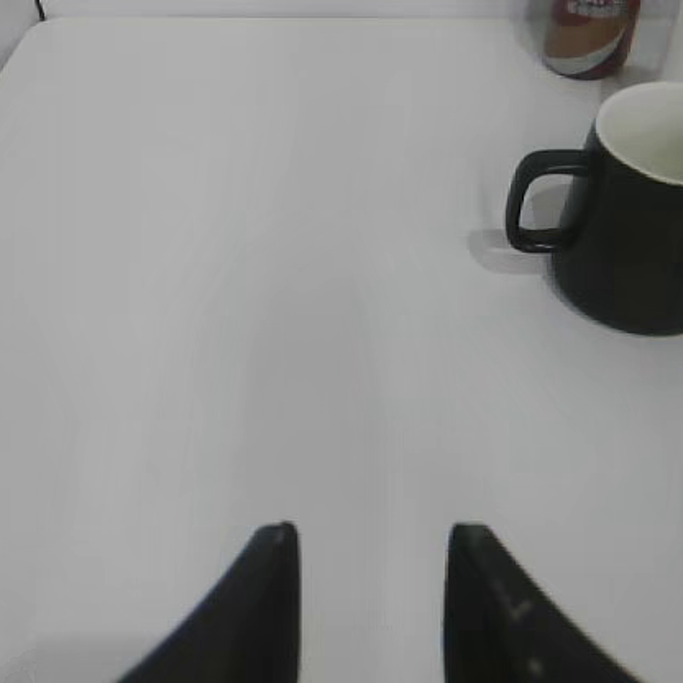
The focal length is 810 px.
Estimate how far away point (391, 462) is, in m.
0.34
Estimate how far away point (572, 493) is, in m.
0.33
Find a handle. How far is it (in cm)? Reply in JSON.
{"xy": [545, 163], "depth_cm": 38.1}
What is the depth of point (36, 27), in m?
0.61
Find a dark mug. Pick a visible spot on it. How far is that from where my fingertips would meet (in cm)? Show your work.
Where the fingertips would meet: at (366, 579), depth ≈ 12.0 cm
Dark mug: at (631, 204), depth ≈ 35.3 cm
Ahead = object depth − fingertip depth = 35.3 − 12.0 = 23.3 cm
Right of the fingertips ≈ 11.9 cm
Down from the fingertips ≈ -10.2 cm
Distance = √(ahead² + right² + down²) = √(23.3² + 11.9² + (-10.2)²) = 28.1 cm
